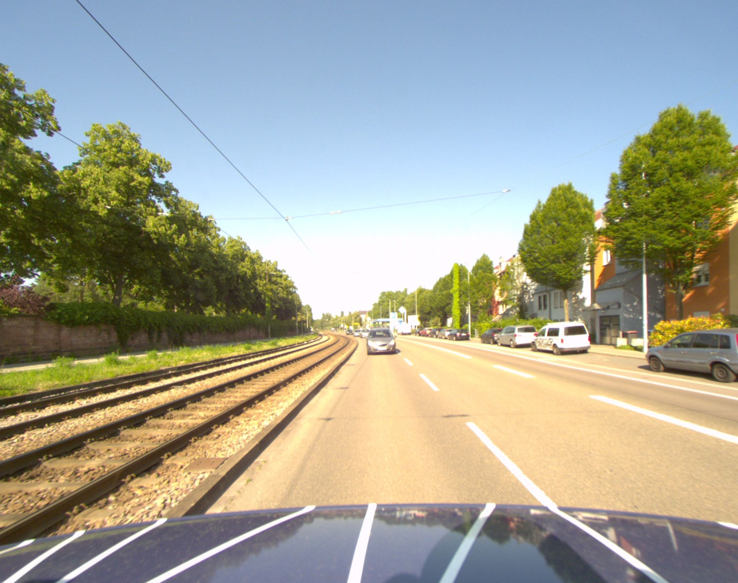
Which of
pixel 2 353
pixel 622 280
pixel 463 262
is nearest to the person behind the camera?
pixel 2 353

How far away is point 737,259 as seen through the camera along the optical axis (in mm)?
17833

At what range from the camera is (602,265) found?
1134 inches

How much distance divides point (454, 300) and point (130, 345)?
44759 millimetres

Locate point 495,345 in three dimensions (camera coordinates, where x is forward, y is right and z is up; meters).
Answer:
(30.30, 11.19, -4.80)

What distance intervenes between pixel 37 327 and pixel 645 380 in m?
24.5

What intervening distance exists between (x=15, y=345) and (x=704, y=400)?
23.8 m

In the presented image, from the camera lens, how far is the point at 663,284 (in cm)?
2229

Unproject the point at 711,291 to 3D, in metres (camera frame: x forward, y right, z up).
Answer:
(19.12, 18.84, -0.06)

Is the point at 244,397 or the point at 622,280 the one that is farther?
the point at 622,280

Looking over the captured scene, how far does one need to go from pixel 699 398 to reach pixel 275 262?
73798mm

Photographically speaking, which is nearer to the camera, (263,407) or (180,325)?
(263,407)

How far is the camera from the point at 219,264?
133 ft

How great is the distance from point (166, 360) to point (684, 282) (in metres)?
25.4

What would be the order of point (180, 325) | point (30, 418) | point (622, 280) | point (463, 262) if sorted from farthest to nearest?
point (463, 262) → point (180, 325) → point (622, 280) → point (30, 418)

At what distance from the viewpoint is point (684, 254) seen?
17507mm

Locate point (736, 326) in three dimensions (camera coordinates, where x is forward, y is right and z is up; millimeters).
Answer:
(14353, 15352, -1506)

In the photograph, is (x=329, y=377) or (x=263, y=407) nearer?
(x=263, y=407)

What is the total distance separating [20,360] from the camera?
1511cm

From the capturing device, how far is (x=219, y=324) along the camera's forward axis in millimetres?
35750

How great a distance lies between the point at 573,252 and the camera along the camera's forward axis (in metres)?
25.9

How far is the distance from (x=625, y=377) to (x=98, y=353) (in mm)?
25131

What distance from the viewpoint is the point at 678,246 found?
16353 mm
